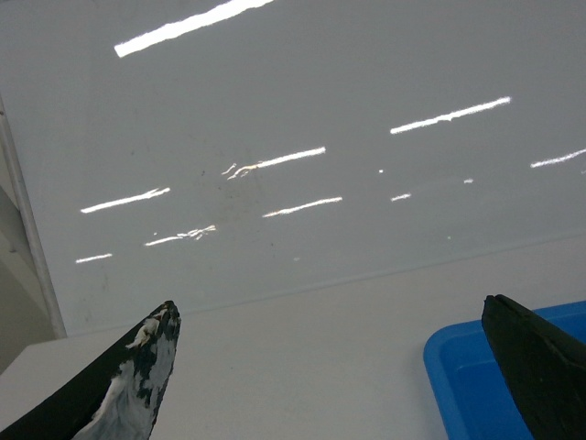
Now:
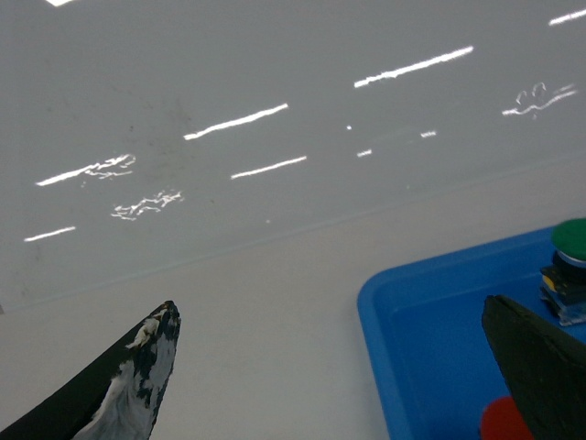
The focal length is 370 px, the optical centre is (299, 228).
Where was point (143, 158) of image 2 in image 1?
[211, 200]
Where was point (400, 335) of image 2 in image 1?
[468, 393]
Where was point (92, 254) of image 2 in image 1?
[154, 287]
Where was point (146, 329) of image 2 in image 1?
on the gripper
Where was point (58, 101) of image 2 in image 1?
[141, 146]
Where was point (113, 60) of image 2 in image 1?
[194, 112]
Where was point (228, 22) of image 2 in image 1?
[300, 82]
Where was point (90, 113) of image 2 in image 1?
[167, 158]
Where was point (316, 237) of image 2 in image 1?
[372, 285]
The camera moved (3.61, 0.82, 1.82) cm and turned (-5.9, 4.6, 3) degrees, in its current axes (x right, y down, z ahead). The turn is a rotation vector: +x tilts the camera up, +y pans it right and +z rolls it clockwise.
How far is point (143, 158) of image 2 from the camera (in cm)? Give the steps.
In image 1: (211, 200)
Lens distortion: small
Without the rotation = (211, 200) rotated by (5.9, -4.6, -3) degrees = (175, 166)
Disparity in x = 175 − 143 = 32 px
Pixels from centre = 175 − 299 = -124 px
Depth = (focal length × move right − pixels from centre × move ahead) / disparity = (370 × 3.61 − (-124) × 1.82) / 32 = (1335.7 − (-225.68)) / 32 = 1561.38 / 32 = 48.8 cm
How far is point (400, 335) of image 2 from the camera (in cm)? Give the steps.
In image 1: (468, 393)
Lens distortion: small
Without the rotation = (468, 393) rotated by (5.9, -4.6, -3) degrees = (435, 337)
Disparity in x = 435 − 400 = 35 px
Pixels from centre = 435 − 299 = 136 px
Depth = (focal length × move right − pixels from centre × move ahead) / disparity = (370 × 3.61 − 136 × 1.82) / 35 = (1335.7 − 247.52) / 35 = 1088.18 / 35 = 31.1 cm
